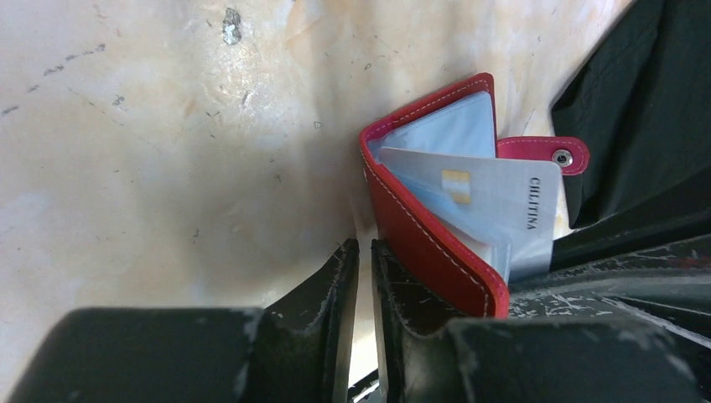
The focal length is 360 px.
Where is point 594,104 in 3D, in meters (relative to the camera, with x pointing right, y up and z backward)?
(0.157, 0.065, -0.242)

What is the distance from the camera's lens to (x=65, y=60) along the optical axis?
0.264 feet

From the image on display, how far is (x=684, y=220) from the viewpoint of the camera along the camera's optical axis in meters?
0.096

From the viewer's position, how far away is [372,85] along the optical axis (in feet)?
0.442

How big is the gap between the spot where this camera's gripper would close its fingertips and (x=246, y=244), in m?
0.047

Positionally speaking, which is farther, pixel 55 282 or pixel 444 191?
pixel 444 191

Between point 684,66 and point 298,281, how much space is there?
312 mm

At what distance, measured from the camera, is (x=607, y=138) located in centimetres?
26.6

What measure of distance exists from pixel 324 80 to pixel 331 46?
1.1cm

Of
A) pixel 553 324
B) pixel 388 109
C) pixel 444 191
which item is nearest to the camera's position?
pixel 553 324

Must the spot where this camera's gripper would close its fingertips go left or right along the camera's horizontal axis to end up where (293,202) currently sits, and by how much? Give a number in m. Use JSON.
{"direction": "left", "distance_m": 0.024}

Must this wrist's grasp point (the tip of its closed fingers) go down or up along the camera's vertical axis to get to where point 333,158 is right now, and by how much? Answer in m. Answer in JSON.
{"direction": "up", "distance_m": 0.035}

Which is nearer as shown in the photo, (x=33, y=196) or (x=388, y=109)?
(x=33, y=196)

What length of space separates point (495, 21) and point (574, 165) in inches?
3.05

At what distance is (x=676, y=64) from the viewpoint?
0.256 m

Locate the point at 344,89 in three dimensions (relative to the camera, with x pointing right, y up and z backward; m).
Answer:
(-0.006, 0.040, -0.128)

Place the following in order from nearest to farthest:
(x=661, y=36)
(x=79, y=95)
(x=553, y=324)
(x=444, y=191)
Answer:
1. (x=553, y=324)
2. (x=79, y=95)
3. (x=444, y=191)
4. (x=661, y=36)

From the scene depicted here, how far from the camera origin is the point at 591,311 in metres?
0.108

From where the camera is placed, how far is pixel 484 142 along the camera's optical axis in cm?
16.6

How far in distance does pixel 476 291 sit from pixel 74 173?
0.103 m

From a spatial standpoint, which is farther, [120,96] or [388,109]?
[388,109]

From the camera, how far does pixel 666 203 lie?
0.101 meters

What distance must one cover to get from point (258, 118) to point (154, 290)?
0.060m

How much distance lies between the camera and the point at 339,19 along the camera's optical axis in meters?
0.119

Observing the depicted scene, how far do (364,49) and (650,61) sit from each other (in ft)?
0.792

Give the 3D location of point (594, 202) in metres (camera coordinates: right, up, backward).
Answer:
(0.193, -0.001, -0.298)

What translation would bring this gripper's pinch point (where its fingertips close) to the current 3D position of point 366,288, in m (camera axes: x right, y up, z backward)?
(0.002, -0.021, -0.021)
